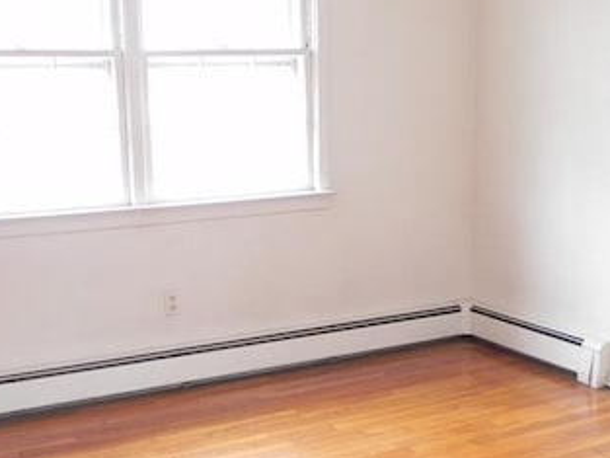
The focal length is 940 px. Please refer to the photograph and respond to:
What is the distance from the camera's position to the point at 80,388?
4.05m

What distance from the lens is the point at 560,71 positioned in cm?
448

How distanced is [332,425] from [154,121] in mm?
1560

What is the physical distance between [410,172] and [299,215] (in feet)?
2.26

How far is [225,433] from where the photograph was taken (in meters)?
3.76

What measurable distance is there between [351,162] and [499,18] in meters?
1.05

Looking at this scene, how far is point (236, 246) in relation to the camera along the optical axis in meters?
4.44

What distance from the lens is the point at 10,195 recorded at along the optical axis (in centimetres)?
397

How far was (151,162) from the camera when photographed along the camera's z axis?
13.8 ft

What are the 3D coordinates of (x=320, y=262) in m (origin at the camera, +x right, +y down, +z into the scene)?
(0.08, 0.17, 4.67)

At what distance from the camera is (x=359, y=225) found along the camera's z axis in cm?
478

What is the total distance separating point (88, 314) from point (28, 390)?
422 millimetres

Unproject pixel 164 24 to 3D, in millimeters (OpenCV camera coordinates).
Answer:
(-621, -898, 4224)

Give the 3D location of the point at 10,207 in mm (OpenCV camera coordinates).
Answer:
(-1246, -89, 3969)

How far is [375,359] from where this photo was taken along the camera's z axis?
478 centimetres

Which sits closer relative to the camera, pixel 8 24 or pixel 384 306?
pixel 8 24

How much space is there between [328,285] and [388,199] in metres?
0.55

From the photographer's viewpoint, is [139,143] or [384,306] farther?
[384,306]

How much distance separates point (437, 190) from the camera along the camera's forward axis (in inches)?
196

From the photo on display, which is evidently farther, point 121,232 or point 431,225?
point 431,225

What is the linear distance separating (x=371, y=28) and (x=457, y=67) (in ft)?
1.84
